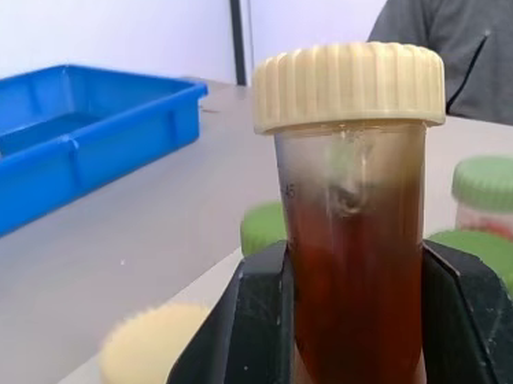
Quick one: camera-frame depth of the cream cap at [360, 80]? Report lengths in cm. 7.7 cm
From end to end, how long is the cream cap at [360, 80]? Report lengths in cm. 3.0 cm
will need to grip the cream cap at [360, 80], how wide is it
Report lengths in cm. 1.1 cm
